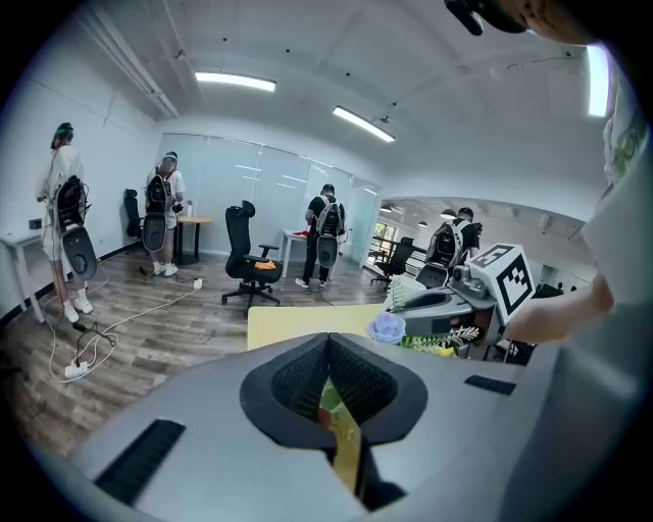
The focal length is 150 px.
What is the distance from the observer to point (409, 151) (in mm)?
3493

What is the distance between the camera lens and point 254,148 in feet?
9.02

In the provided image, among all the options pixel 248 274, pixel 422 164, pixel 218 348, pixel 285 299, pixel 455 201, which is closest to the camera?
pixel 218 348

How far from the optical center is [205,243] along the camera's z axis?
9.389 feet

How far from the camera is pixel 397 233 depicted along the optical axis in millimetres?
4656

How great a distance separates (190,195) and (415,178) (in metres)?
5.30

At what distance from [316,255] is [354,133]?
355.7cm

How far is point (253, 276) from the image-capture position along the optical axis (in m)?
1.47

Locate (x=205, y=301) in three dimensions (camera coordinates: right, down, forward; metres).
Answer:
(-1.432, 0.514, 1.511)

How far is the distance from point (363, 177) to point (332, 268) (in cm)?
279.9

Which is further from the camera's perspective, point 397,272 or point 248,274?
point 397,272

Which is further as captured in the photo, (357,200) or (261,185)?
(357,200)

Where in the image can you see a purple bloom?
(388, 329)

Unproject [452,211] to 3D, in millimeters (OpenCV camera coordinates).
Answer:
(3108, -1151, 3121)

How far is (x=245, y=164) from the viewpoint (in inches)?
109.27

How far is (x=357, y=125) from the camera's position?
317.9 cm

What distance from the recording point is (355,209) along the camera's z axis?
167.18 inches

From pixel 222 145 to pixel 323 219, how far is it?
9.225 feet
